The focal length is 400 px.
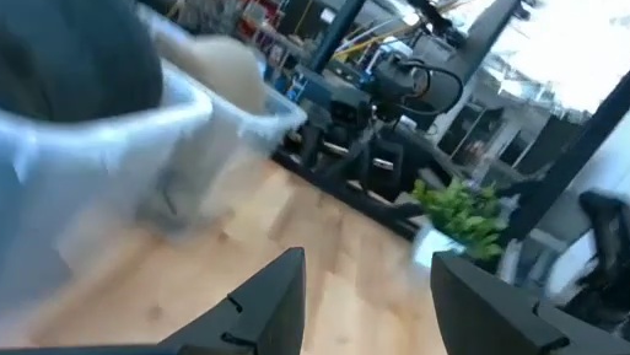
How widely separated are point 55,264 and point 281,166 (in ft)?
1.212

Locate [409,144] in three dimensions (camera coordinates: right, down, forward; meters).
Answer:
(0.138, -0.048, 0.573)

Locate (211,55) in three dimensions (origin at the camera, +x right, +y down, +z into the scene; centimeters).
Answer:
(-9.4, -11.1, 37.7)

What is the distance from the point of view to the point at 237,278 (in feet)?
1.132

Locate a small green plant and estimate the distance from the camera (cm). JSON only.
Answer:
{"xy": [464, 206], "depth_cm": 54.7}

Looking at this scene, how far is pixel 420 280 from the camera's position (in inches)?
20.29

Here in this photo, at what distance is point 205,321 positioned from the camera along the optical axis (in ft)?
0.213

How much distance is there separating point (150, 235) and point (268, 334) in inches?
11.98

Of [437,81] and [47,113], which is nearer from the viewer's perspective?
[47,113]

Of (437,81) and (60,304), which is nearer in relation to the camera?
(60,304)

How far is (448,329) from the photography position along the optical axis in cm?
9.0

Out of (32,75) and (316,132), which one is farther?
(316,132)

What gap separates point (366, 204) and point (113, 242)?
0.385 m

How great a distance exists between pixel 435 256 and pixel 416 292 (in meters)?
0.411

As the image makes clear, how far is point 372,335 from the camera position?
0.369 m

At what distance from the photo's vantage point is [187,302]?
0.969ft

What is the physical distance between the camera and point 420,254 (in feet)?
1.843

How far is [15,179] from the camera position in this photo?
0.559ft
